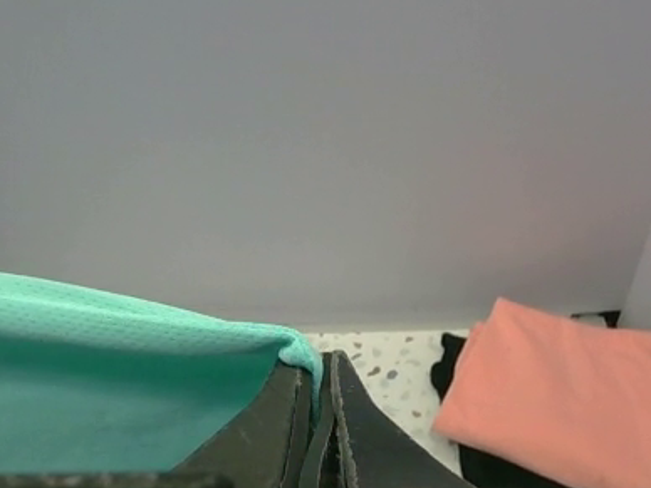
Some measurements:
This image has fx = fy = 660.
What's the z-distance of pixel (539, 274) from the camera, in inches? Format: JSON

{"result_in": 33.3}

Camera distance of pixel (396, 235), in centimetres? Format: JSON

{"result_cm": 81.3}

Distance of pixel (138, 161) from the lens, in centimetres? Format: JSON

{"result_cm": 75.6}

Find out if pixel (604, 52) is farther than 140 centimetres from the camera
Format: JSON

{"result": false}

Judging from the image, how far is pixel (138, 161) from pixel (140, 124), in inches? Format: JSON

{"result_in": 1.9}

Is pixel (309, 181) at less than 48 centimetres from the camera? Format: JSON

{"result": false}

